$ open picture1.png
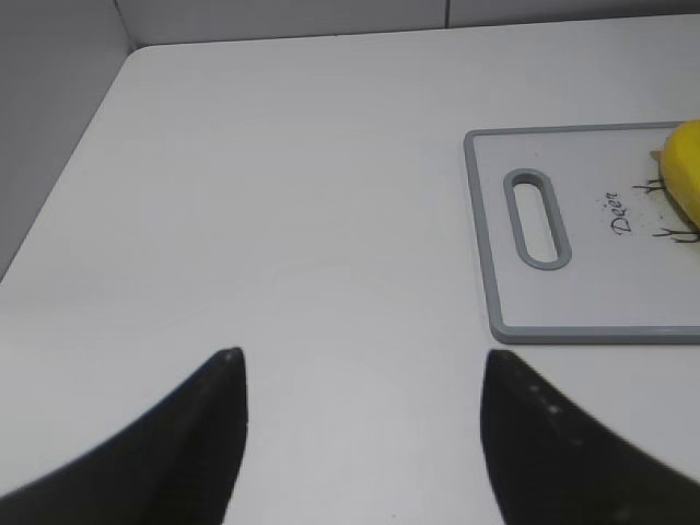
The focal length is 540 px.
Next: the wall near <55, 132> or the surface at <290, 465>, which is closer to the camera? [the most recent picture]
Looking at the wall near <55, 132> and the surface at <290, 465>, the camera sits closer to the surface at <290, 465>.
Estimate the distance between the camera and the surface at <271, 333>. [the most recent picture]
From where the picture was taken, the surface at <271, 333> is about 39.2 centimeters away.
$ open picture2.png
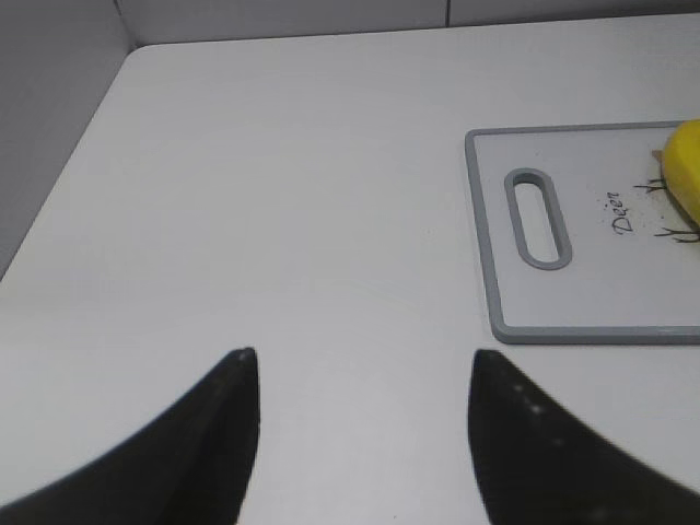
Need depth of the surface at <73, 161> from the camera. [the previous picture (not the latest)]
The surface at <73, 161> sits 54.0 centimeters from the camera.
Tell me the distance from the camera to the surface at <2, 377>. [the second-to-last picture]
From where the picture was taken, the surface at <2, 377> is about 38.5 centimeters away.
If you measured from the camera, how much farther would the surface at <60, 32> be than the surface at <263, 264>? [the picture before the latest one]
Relative to the surface at <263, 264>, the surface at <60, 32> is further back by 9.9 centimeters.
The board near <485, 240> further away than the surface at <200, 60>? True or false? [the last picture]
False
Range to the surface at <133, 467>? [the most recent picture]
The surface at <133, 467> sits 7.4 centimeters from the camera.
